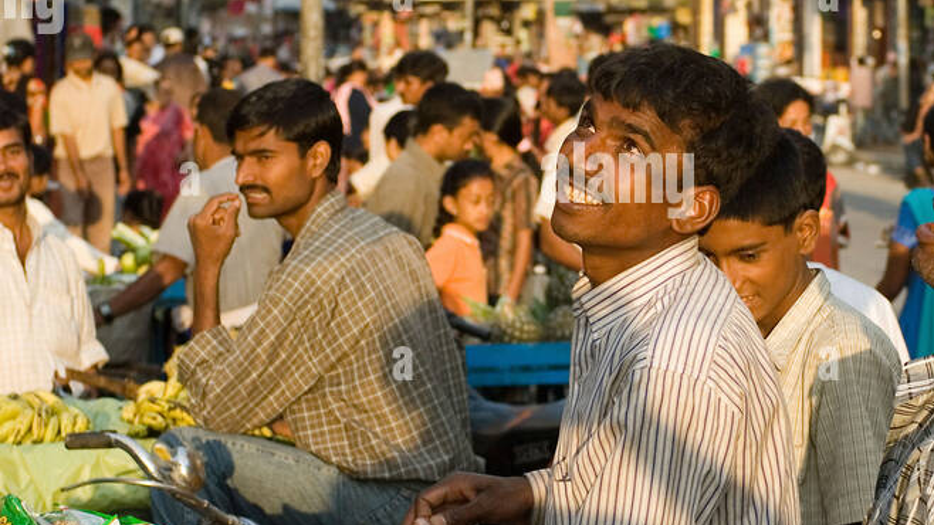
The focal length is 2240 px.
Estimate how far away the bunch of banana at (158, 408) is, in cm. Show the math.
Opposite edges: (121, 417), (189, 397)
True size ≈ 19.6 cm
Size in pixels = sqrt((189 - 121)^2 + (417 - 397)^2) = 71 px
Distance = focal length * true size / size in pixels = 2240 * 19.6 / 71 = 618.4 cm
